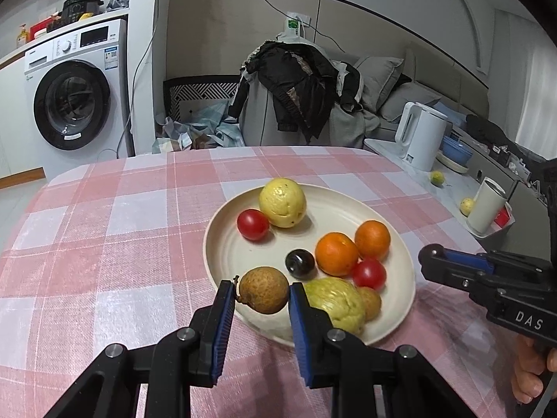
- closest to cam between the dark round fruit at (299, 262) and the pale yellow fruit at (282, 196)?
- The dark round fruit
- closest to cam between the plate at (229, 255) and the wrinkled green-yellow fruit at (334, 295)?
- The wrinkled green-yellow fruit
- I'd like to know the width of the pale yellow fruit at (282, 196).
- 1.7 in
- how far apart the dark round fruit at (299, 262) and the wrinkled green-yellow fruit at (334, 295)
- 2.3 in
